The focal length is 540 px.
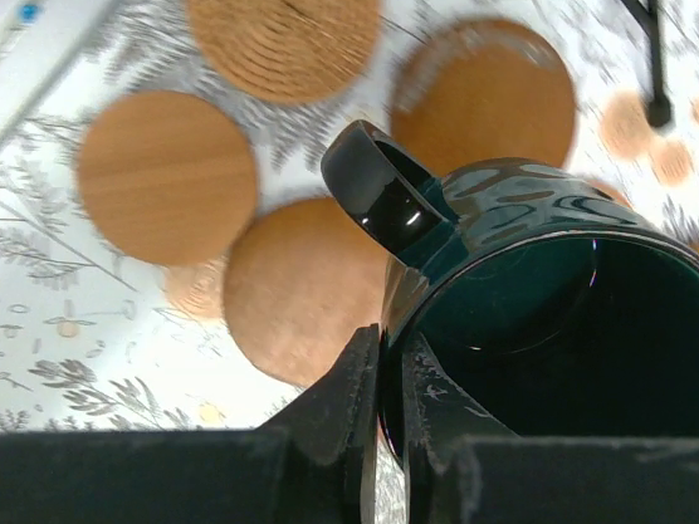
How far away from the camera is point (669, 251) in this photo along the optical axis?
0.114 metres

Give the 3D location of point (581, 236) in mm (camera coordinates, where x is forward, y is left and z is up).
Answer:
(111, -49, 5)

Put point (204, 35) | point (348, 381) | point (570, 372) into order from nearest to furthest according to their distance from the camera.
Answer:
point (348, 381) < point (570, 372) < point (204, 35)

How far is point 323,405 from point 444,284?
1.54 inches

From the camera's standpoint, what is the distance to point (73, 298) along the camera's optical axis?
0.303 metres

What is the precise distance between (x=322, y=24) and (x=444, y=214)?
18.7 centimetres

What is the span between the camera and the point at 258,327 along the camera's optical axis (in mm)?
307

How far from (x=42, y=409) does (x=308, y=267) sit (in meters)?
0.168

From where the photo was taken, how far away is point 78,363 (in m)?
0.310

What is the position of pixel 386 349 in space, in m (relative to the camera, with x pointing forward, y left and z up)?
(0.123, -0.009, -0.020)

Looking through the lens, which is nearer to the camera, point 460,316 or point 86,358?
point 460,316

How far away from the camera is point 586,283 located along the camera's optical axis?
178mm

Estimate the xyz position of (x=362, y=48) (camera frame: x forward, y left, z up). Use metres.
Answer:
(0.290, -0.008, 0.114)

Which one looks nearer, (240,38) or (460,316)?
(460,316)

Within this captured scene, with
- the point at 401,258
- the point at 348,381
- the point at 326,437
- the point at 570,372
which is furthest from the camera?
the point at 570,372

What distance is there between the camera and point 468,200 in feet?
0.483

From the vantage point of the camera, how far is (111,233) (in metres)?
0.293

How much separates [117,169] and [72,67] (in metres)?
0.054

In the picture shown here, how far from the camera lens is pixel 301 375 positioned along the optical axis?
314 millimetres

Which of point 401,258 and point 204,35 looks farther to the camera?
point 204,35

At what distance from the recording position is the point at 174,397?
0.319 meters

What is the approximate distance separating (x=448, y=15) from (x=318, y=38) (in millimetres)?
73

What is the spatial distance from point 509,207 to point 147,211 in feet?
0.707
